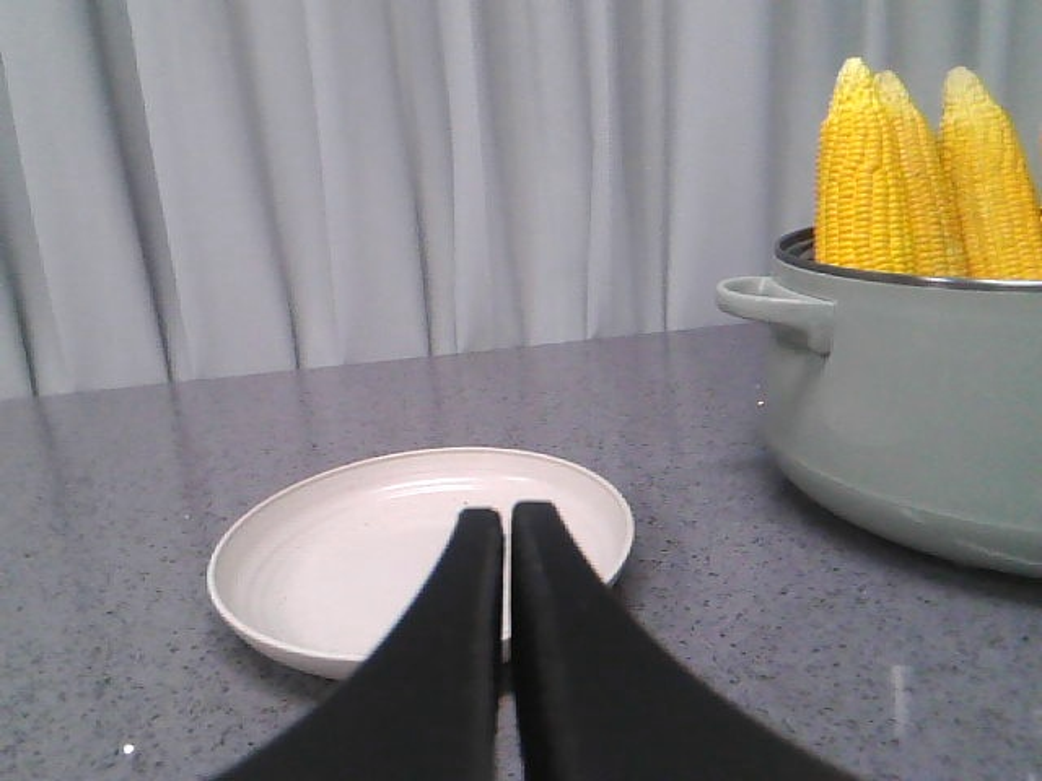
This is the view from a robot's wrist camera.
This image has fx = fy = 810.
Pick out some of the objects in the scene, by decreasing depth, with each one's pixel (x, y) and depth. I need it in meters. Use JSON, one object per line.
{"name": "white curtain", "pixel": [189, 187], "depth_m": 0.729}
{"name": "yellow corn cob", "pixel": [980, 150], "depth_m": 0.458}
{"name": "yellow corn cob", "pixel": [933, 222], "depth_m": 0.449}
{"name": "yellow corn cob", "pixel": [862, 218], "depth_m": 0.422}
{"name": "white bowl", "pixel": [313, 578], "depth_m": 0.388}
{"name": "gray-green pot", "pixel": [909, 409], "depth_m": 0.341}

